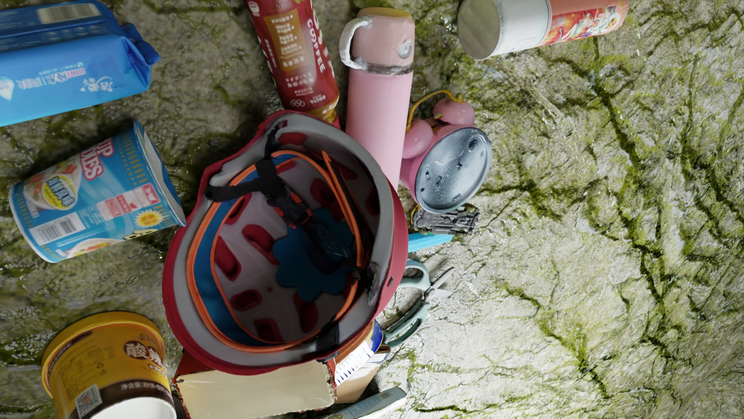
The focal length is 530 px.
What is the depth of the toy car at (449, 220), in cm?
74.0
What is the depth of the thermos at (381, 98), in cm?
55.9
